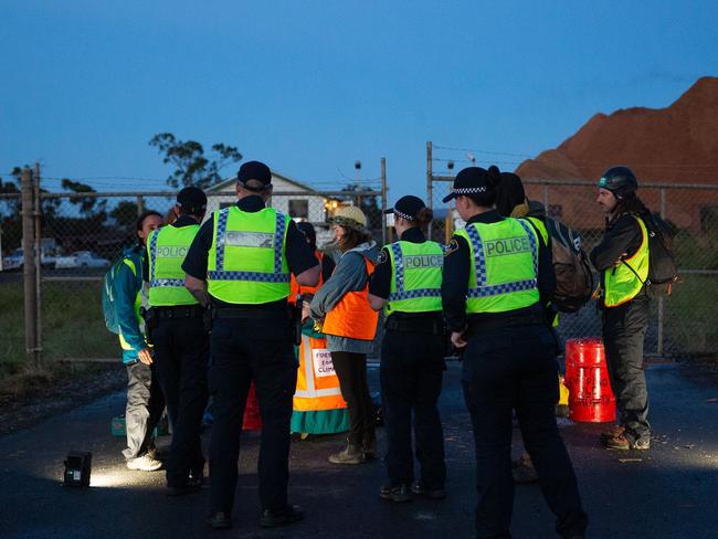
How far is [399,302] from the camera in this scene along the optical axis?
5.50 m

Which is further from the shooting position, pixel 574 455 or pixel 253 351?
pixel 574 455

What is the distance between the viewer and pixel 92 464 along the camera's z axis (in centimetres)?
669

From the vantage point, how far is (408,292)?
550 centimetres

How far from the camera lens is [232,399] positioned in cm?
504

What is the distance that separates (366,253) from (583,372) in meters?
2.76

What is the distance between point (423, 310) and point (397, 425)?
0.75 metres

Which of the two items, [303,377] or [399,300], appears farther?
[303,377]

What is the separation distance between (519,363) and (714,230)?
24.6m

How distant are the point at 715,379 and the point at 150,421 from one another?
22.1 feet

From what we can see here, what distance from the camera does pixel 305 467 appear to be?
6512 millimetres

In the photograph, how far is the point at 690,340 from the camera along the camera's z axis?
13.0 m

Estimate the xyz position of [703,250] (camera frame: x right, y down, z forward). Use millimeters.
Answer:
(10102, -568, 25422)

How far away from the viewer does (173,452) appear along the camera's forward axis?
5.70 m

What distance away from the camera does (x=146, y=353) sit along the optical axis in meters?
6.24

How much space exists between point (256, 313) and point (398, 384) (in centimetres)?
110

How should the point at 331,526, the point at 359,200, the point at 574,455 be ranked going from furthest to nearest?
1. the point at 359,200
2. the point at 574,455
3. the point at 331,526

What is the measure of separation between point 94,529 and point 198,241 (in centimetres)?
180

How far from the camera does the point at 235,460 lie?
16.6 feet

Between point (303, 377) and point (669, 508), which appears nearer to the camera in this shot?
point (669, 508)

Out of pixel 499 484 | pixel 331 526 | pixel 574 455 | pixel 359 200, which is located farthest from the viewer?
pixel 359 200

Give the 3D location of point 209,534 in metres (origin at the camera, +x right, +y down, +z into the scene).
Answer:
(-0.86, 1.52, 4.97)

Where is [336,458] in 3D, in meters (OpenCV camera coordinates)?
(-0.17, 1.44, 6.58)
